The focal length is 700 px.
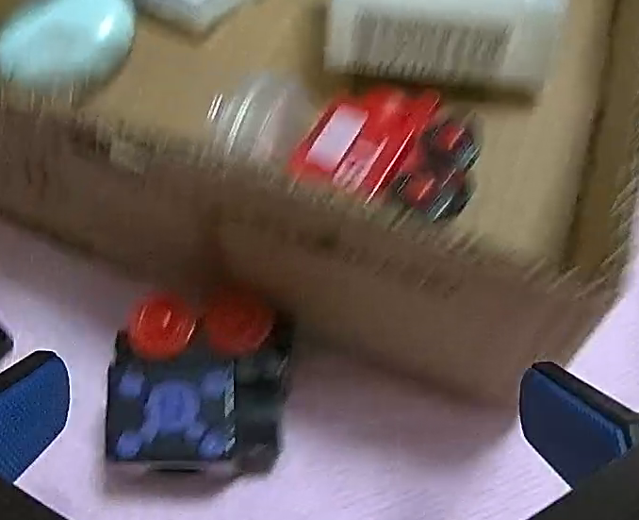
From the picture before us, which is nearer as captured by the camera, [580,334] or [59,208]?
[580,334]

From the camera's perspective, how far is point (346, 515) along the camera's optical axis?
19.5cm

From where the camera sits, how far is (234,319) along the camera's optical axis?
19.5 centimetres

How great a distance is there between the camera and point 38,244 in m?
0.24

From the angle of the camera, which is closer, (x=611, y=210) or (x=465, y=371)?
(x=611, y=210)

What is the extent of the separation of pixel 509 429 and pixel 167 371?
105mm

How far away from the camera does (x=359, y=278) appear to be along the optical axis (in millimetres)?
172

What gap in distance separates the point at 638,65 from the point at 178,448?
0.18 m

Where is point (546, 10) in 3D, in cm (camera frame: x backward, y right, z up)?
(-21.6, 7.7, 8.2)

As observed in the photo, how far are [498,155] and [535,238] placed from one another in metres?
0.03

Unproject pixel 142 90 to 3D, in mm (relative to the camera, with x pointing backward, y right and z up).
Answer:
(-254, -67, 64)

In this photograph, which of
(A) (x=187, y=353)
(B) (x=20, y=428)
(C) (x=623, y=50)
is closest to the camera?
(B) (x=20, y=428)

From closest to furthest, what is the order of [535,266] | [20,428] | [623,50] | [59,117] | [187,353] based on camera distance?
1. [20,428]
2. [535,266]
3. [59,117]
4. [187,353]
5. [623,50]

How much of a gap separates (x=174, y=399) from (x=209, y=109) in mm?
113

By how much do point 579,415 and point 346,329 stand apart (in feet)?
0.32

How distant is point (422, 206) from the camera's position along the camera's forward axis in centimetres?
19.7

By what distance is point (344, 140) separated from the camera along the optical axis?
0.21m

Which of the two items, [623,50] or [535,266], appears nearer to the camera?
[535,266]

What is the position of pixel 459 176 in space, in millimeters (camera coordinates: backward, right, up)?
(-205, 42, 24)

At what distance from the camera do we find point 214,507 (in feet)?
0.64

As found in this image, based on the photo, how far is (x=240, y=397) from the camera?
0.19m

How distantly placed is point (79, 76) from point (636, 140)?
18.8cm

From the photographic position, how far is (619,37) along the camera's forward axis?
25.1 cm
